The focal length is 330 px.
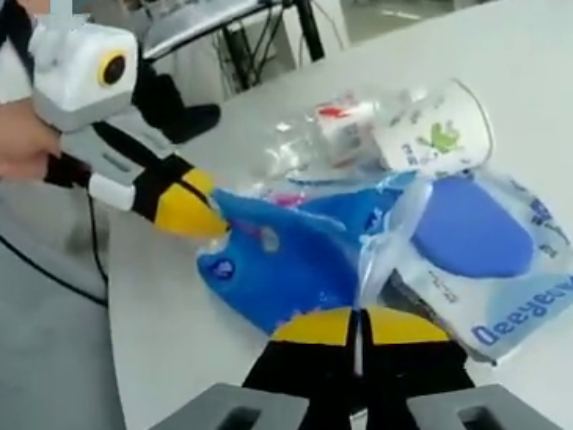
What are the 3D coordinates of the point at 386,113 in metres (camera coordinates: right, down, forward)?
(0.093, -0.094, 0.289)

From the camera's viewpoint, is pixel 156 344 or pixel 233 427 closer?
pixel 233 427

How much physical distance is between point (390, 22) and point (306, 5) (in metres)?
2.934

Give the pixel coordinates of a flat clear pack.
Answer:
[498,255]

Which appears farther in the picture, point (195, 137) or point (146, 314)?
point (195, 137)

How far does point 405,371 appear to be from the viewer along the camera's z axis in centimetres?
7.0

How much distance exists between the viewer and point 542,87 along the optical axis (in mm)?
301

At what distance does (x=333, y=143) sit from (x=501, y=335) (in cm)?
21.7

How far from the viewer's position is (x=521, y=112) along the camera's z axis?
0.934 feet

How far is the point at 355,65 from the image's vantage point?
48.6 cm

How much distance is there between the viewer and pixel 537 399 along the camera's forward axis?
0.411 feet

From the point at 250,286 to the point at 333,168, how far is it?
0.159m

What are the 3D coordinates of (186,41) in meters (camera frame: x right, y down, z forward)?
(-0.159, -0.244, 0.427)

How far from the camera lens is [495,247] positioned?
0.181 meters

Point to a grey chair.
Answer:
(3, 372)

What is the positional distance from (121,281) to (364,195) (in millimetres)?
262

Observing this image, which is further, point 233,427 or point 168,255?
point 168,255

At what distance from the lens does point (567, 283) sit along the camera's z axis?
138mm

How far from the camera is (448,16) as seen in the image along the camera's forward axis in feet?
1.843
